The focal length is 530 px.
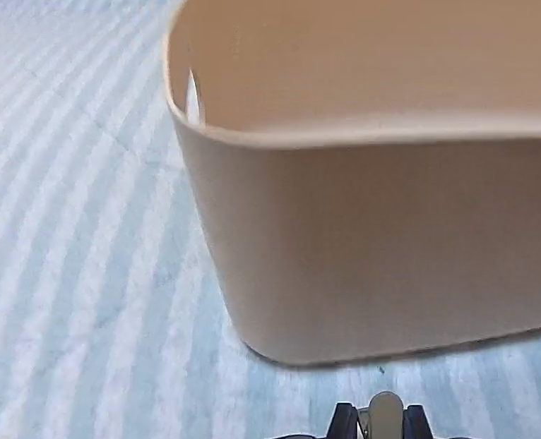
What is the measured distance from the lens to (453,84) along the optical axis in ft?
1.094

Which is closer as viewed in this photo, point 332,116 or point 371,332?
point 371,332

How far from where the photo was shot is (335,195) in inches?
5.64

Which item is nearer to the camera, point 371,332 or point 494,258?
point 494,258

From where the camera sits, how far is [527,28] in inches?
12.24

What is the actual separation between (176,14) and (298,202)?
0.407ft

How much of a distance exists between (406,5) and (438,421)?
0.241 m

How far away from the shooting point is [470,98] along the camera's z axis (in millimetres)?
340

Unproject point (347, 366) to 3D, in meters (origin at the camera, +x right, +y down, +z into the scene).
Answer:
(0.031, 0.060, 0.210)

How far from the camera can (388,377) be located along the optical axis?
204 millimetres

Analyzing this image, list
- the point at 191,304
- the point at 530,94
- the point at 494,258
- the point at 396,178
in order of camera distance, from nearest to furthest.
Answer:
the point at 396,178 < the point at 494,258 < the point at 191,304 < the point at 530,94

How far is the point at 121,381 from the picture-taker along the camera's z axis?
0.687ft

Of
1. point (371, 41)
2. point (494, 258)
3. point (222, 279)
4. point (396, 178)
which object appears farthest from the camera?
point (371, 41)

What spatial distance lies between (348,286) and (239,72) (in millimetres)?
180

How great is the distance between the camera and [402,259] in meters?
0.164

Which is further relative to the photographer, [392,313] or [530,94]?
[530,94]

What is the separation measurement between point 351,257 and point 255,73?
0.606 ft

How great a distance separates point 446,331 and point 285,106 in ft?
0.616

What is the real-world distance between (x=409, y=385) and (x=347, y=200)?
98 millimetres

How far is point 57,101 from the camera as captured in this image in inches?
15.14

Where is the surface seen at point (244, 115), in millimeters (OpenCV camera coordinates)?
(-18, -65, 326)

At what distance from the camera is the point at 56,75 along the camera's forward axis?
16.60 inches

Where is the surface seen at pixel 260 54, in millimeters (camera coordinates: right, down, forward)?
(-9, -99, 307)
